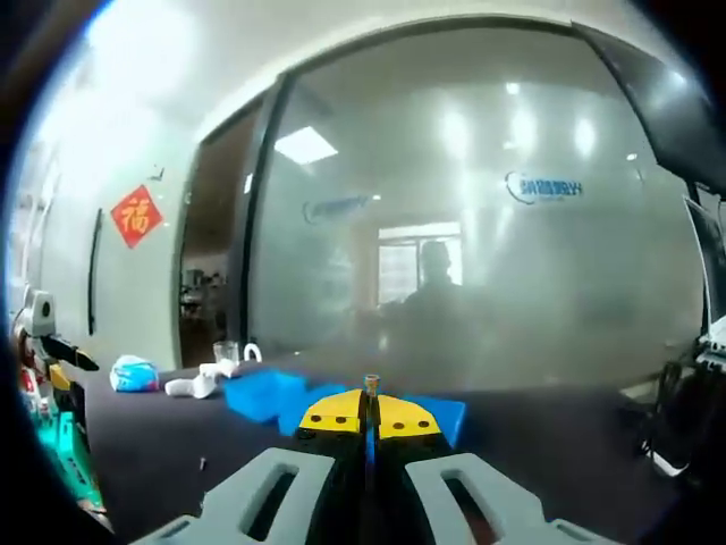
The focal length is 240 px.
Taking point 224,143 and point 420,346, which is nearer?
point 420,346

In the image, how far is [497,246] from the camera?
0.543 m

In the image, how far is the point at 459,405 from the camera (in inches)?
14.04

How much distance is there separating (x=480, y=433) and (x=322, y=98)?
1.241 metres

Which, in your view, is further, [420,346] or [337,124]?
[337,124]

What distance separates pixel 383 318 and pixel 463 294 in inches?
8.71

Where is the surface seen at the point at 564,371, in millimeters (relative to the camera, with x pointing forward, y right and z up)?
(447, 483, -234)

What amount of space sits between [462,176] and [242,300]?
880 millimetres

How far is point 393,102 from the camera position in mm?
678

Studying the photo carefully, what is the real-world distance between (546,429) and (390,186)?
0.705 metres

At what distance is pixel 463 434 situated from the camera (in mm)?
334

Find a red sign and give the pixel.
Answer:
[136, 216]

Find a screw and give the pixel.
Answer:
(371, 386)

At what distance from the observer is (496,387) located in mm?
517

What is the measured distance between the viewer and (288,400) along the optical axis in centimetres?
42.6

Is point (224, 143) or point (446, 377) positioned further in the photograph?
point (224, 143)

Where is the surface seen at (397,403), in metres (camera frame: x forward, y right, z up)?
(0.092, 0.009, -0.052)

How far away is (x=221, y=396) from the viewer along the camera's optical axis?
42.5cm

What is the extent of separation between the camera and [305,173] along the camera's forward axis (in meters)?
0.800
